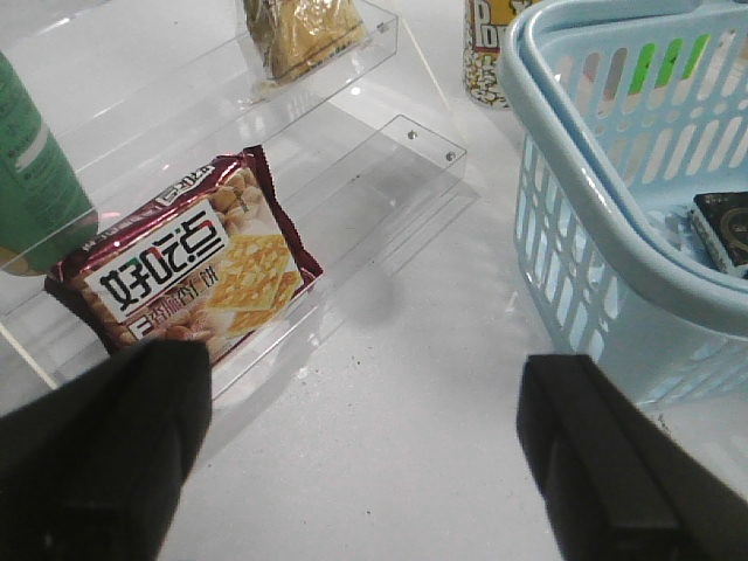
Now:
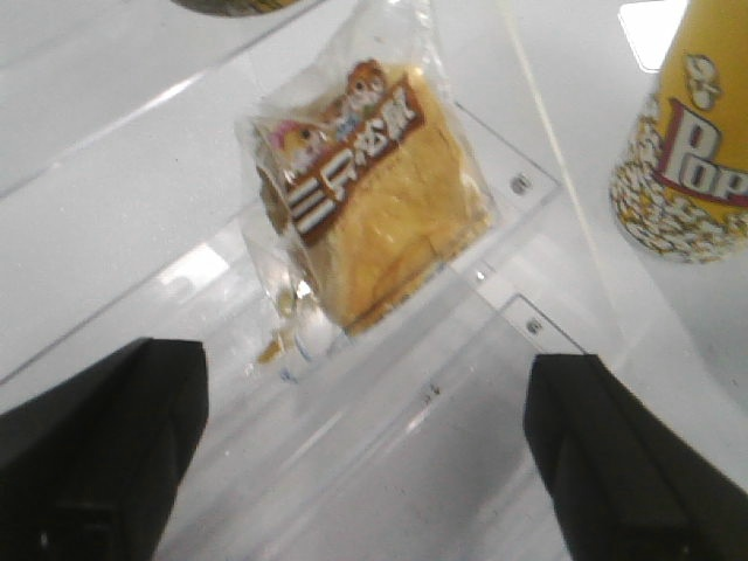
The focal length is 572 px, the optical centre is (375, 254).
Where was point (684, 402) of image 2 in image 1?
[505, 171]
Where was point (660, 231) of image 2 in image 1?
[486, 87]
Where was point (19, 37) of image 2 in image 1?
[77, 34]
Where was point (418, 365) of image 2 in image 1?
[348, 169]
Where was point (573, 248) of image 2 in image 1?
[441, 109]
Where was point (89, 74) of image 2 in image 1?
[127, 49]
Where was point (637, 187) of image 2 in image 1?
[469, 62]
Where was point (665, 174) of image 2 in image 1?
[476, 44]
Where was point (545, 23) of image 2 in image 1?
[423, 1]
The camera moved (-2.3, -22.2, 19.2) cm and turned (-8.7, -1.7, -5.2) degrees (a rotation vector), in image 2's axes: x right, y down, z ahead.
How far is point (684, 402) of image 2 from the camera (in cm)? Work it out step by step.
In image 1: (505, 171)
Lens distortion: small
Without the rotation = (505, 171) rotated by (8.7, 1.7, 5.2) degrees = (539, 92)
Shift in y = 92 − 402 = -310 px
Pixels from centre = 92 − 254 = -162 px
Depth = (focal length × move down − pixels from centre × move ahead) ÷ shift = (572 × (-22.2) − (-162) × 19.2) ÷ (-310) = (-12698.4 − (-3110.4)) ÷ (-310) = -9588 ÷ (-310) = 30.9 cm
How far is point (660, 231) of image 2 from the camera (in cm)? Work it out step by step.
In image 1: (486, 87)
Lens distortion: small
Without the rotation = (486, 87) rotated by (8.7, 1.7, 5.2) degrees = (530, -1)
Shift in y = -1 − 231 = -232 px
Pixels from centre = -1 − 254 = -255 px
Depth = (focal length × move down − pixels from centre × move ahead) ÷ shift = (572 × (-22.2) − (-255) × 19.2) ÷ (-232) = (-12698.4 − (-4896)) ÷ (-232) = -7802.4 ÷ (-232) = 33.6 cm
